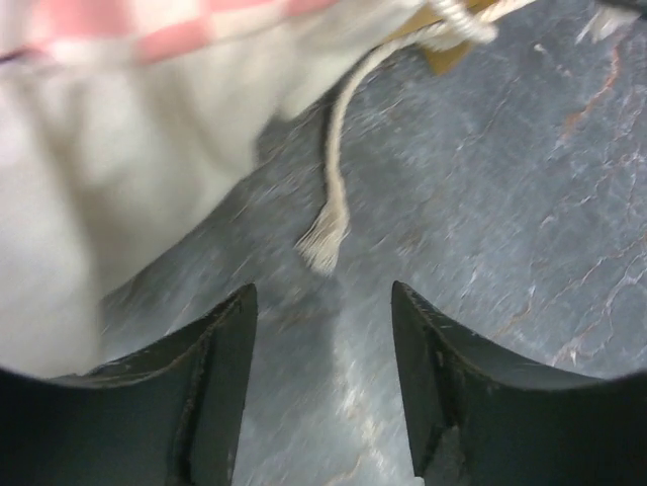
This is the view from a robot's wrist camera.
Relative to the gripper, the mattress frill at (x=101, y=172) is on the left.
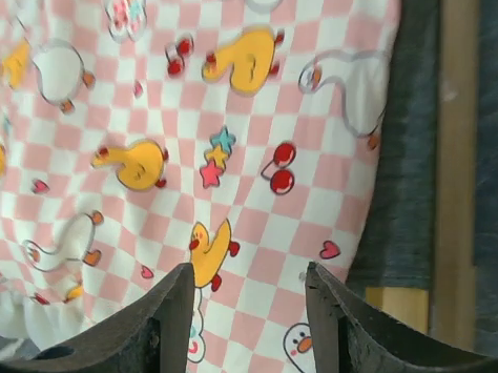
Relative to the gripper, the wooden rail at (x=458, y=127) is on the right.
